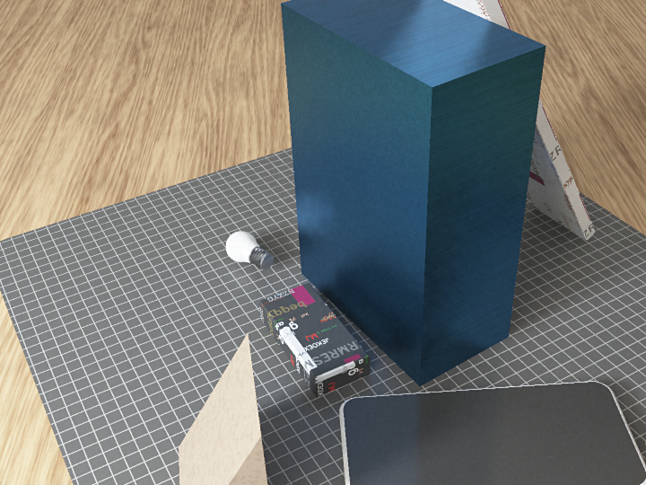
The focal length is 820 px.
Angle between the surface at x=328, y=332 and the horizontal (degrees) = 0
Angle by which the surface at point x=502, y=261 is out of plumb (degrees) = 0
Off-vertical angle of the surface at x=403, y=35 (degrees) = 90
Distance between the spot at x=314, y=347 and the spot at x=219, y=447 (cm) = 9.9
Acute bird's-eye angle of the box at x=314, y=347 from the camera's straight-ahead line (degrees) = 26
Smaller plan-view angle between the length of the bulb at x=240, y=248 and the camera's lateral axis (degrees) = 43
